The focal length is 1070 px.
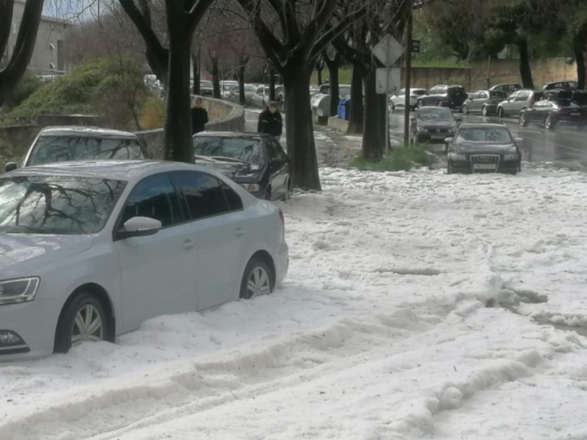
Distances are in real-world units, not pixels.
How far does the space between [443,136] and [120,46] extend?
40.9 ft

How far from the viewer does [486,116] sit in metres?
64.8

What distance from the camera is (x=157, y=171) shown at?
30.2ft

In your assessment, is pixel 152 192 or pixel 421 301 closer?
pixel 152 192

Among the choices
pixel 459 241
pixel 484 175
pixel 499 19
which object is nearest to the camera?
pixel 459 241

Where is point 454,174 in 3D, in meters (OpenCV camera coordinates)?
(4.12, -1.17, 27.19)

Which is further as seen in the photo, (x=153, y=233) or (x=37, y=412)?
(x=153, y=233)

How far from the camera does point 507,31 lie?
70786mm

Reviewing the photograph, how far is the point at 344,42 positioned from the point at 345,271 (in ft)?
61.3

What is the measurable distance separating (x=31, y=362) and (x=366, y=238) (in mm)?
8615

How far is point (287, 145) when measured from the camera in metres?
22.9

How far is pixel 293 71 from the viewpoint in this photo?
72.6ft

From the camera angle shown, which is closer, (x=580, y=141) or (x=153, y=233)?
(x=153, y=233)

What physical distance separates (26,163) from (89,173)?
770cm

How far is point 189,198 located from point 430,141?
31.6 meters

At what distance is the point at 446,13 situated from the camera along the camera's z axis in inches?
1605

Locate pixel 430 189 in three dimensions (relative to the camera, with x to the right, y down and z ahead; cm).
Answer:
(302, -68, 2343)

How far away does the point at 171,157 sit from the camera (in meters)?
17.0

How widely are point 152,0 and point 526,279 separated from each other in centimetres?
1747

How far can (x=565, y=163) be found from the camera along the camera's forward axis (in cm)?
3161

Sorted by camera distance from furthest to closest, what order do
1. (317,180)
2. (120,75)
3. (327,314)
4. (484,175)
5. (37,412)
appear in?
1. (120,75)
2. (484,175)
3. (317,180)
4. (327,314)
5. (37,412)

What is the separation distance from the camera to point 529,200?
2088cm

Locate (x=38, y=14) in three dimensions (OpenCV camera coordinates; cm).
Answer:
(-349, -281, 1458)
